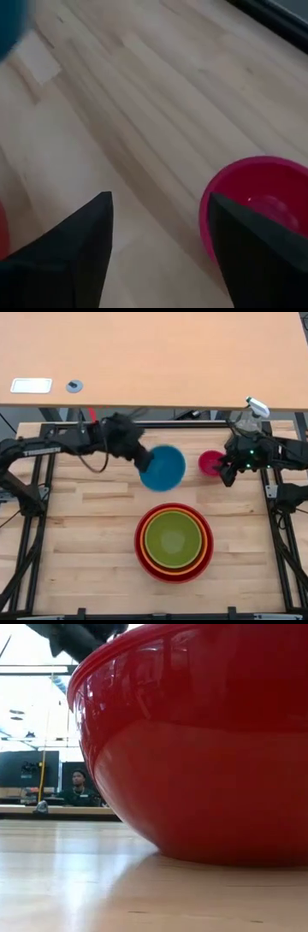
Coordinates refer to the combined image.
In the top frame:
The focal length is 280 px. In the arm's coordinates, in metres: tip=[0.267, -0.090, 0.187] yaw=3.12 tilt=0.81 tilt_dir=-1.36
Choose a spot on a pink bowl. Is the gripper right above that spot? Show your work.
Pink bowl: pixel (274, 208)
Going straight down, the gripper lands at: (188, 249)
Gap right in the image ≈ 0.083 m
Gap up in the image ≈ 0.034 m
Image right, in the arm's axes = (cos(yaw), sin(yaw)) = (cos(3.12), sin(3.12)) = (-1.000, 0.022)
Image up, in the arm's axes = (-sin(yaw), cos(yaw)) = (-0.022, -1.000)
Move = gap right × image right + gap up × image up = 0.083 × (-1.000, 0.022) + 0.034 × (-0.022, -1.000) = (-0.084, -0.032) m
New position = tip + move = (0.267, -0.090) + (-0.084, -0.032) = (0.183, -0.122) m
Length of the move = √((-0.084)² + (-0.032)²) = 0.090 m
Lined up (within 0.02 m)? 0.090 ≥ 0.02, so no
